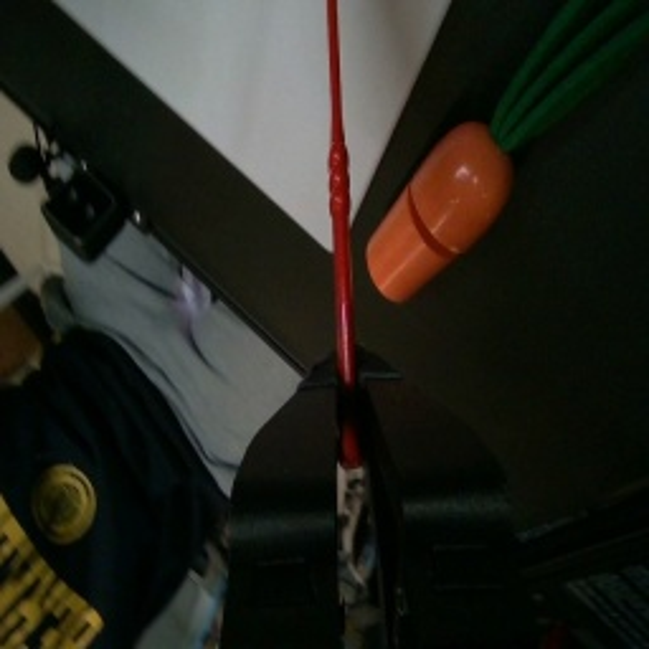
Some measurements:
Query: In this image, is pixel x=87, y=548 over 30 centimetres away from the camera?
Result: yes
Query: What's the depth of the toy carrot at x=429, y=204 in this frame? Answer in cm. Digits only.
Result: 18.0
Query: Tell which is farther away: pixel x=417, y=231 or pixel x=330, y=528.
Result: pixel x=417, y=231
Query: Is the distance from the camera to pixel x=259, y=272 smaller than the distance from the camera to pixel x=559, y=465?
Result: no
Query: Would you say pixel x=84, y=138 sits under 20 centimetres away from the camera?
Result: no
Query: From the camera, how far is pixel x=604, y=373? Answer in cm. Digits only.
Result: 20.7
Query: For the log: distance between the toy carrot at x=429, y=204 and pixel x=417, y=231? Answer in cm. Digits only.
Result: 1.2
